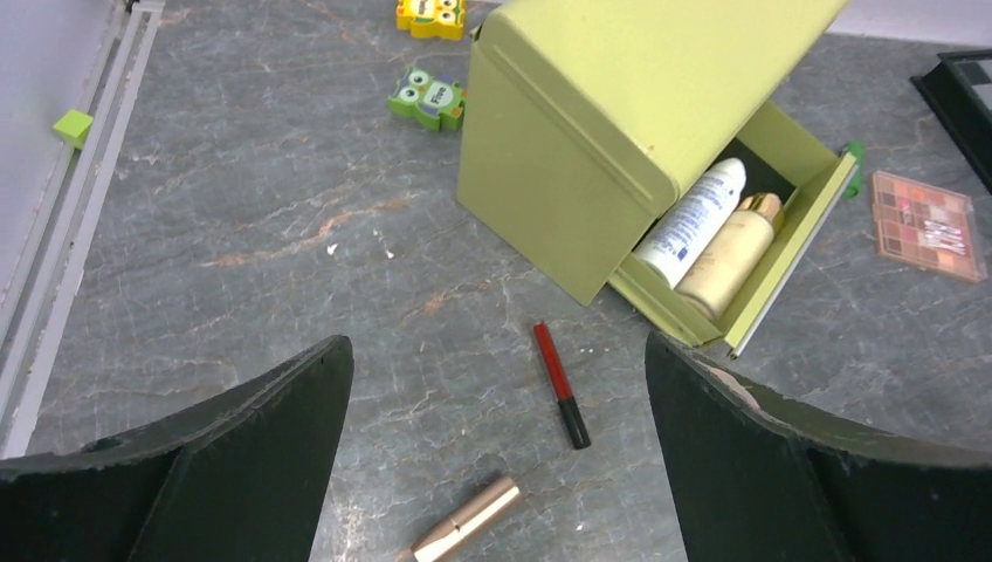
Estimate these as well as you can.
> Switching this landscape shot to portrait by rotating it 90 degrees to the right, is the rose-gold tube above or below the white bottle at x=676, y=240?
above
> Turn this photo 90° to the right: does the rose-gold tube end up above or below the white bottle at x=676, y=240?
above
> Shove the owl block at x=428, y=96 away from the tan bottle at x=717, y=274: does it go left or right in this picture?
left
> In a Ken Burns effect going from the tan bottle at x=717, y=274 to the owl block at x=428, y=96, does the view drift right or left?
left
